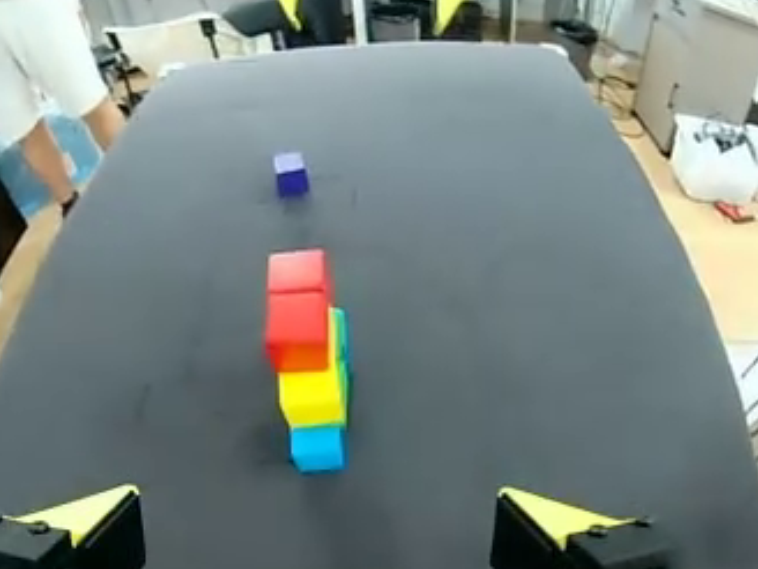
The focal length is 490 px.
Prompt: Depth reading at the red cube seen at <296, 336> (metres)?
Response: ~0.243 meters

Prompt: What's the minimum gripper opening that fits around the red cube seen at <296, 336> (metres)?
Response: ~0.030 meters

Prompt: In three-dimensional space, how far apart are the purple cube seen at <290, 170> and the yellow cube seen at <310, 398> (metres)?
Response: ~0.289 meters

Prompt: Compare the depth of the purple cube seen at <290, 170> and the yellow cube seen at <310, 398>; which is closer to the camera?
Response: The yellow cube

